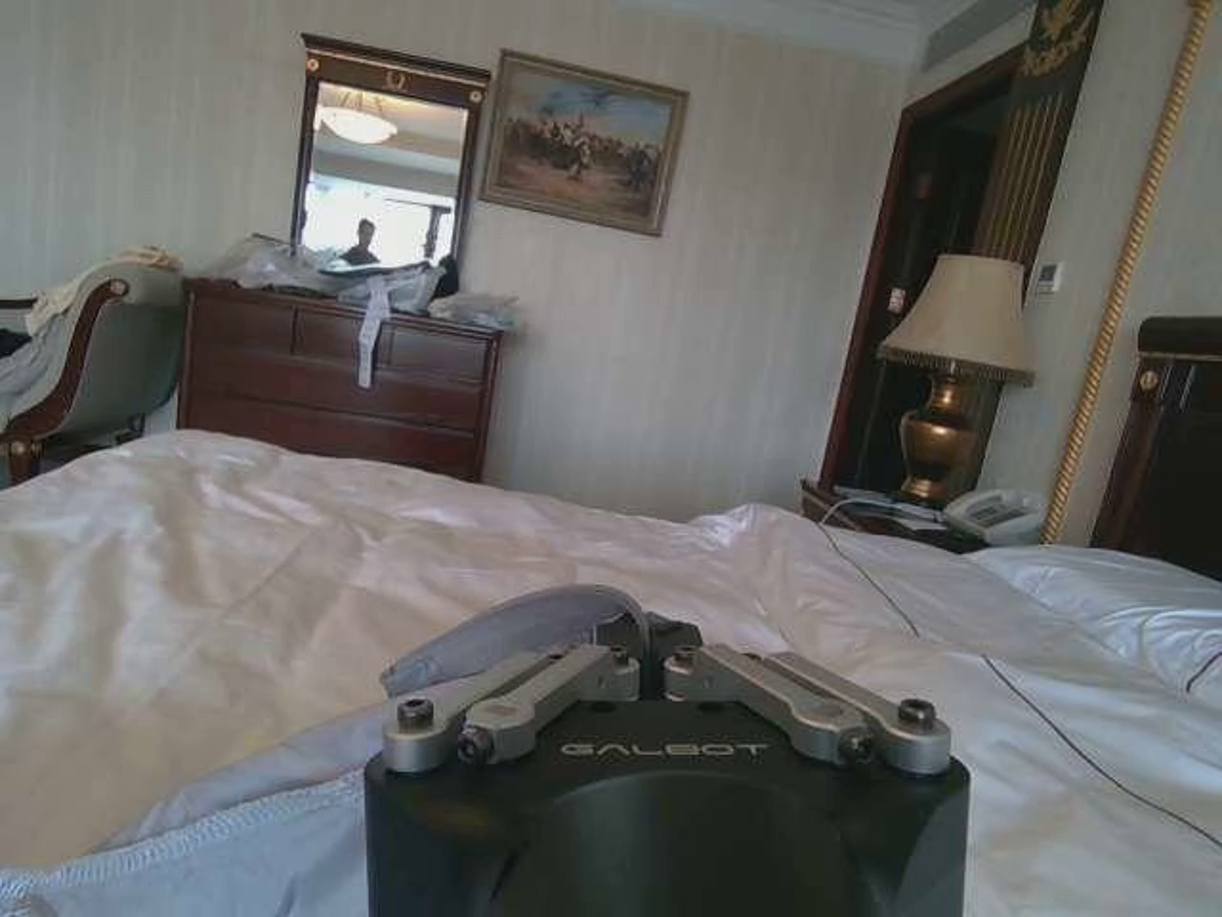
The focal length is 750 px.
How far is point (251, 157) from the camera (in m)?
3.11
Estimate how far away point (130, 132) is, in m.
3.05
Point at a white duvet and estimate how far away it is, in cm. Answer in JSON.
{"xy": [210, 593], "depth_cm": 78.9}
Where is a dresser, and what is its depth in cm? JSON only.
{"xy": [270, 367], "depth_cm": 280.7}
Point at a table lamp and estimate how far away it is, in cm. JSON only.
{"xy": [961, 333], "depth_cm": 204.6}
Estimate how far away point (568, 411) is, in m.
3.45
